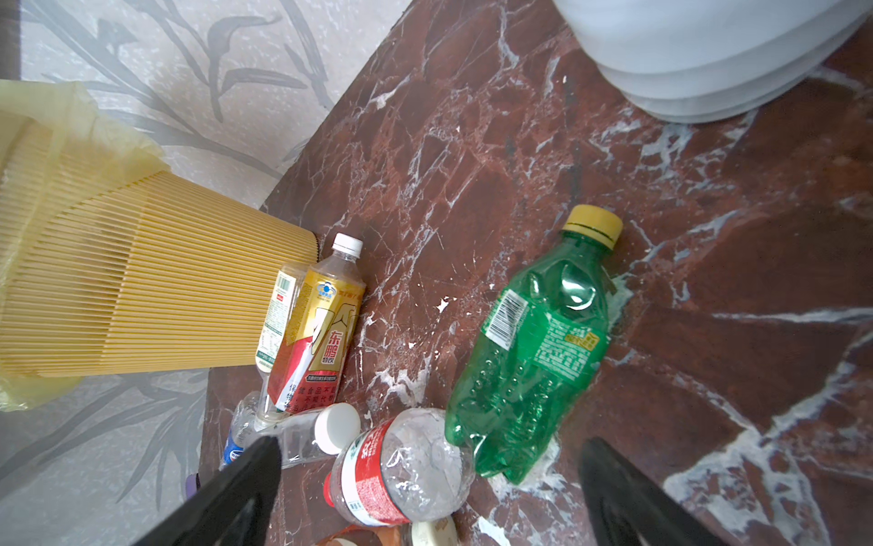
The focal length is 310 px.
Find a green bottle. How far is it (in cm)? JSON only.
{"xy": [529, 349], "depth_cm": 18.7}
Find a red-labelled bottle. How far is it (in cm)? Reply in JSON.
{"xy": [392, 472], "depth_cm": 18.1}
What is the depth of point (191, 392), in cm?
74.6
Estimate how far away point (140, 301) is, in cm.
31.1
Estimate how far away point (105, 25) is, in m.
0.406
